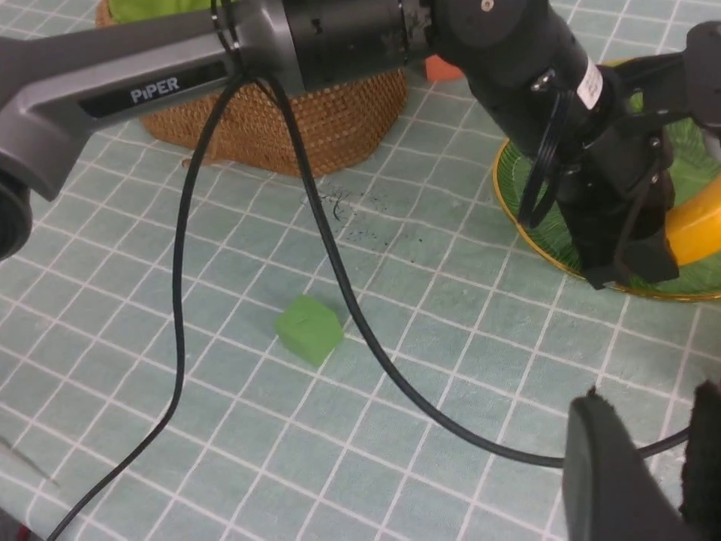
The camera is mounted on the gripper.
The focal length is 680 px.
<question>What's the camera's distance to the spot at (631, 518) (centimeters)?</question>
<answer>About 7.4 centimeters.</answer>
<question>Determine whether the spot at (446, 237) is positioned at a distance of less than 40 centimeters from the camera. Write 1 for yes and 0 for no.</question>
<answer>0</answer>
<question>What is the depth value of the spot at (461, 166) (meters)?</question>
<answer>About 0.617 meters.</answer>
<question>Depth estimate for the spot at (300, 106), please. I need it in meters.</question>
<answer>About 0.567 meters.</answer>
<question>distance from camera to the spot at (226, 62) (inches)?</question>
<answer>About 13.0 inches.</answer>
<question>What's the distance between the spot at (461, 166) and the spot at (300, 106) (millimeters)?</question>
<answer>About 156 millimeters.</answer>
